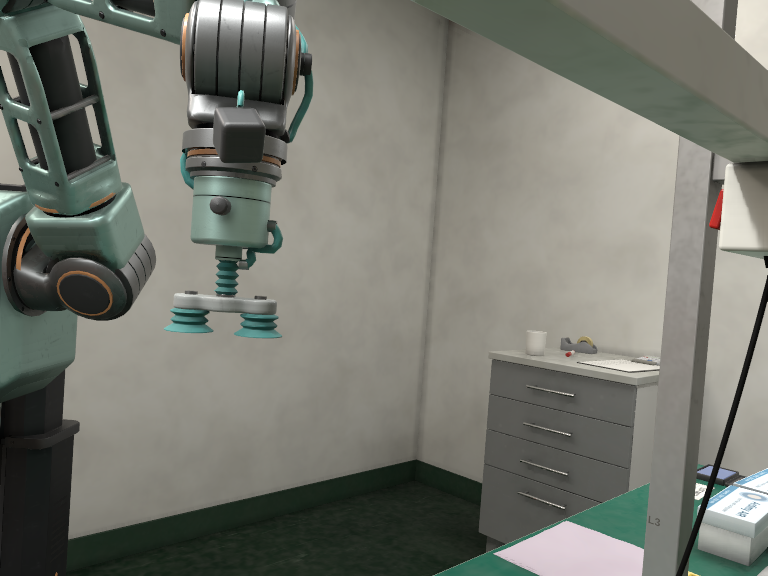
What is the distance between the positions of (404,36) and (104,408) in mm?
2342

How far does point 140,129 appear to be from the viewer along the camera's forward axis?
2.434 meters

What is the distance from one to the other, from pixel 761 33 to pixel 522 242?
1.306m

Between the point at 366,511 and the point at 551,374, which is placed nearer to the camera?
the point at 551,374

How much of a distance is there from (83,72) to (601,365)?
216.8cm

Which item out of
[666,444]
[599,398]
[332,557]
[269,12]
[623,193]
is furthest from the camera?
[623,193]

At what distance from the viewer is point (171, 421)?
102.65 inches

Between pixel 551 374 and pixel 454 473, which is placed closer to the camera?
pixel 551 374

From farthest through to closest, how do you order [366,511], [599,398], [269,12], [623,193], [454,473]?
[454,473] > [366,511] > [623,193] > [599,398] > [269,12]

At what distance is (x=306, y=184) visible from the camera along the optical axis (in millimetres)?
2994

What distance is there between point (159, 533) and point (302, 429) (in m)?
0.780

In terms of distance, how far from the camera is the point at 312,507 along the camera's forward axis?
314.8cm

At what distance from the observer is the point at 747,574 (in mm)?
1035

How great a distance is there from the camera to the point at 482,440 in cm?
334.4

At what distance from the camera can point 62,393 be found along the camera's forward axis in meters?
1.004

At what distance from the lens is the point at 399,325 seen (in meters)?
3.499

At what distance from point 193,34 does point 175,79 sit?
2330mm

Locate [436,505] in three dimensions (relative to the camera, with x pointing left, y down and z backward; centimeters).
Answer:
(-27.2, 112.8, -329.6)

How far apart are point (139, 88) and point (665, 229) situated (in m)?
2.202

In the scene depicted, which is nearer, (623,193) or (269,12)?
(269,12)

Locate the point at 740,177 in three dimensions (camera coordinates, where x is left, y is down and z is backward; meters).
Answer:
(-0.219, -0.068, -0.391)

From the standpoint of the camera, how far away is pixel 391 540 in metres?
2.831

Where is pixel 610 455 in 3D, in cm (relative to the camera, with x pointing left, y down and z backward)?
(-79.1, 58.5, -221.9)
